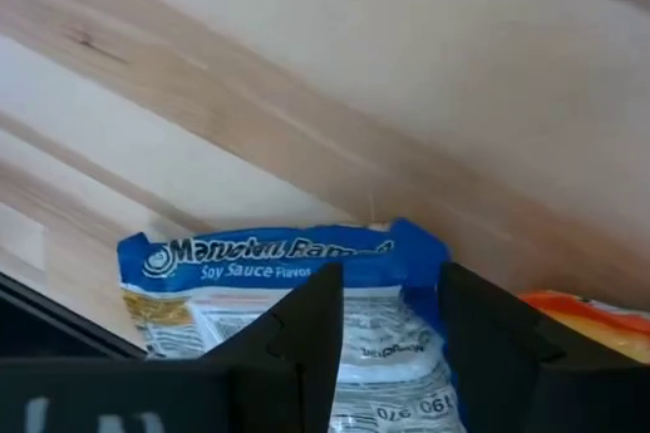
Does the blue-and-white Maruchan packet at <274, 264> lie on the left-hand or right-hand side of the gripper? Left
In gripper-forward terms, how far away is the blue-and-white Maruchan packet at <274, 264> from the tips in cm? No need to be exact. 3 cm
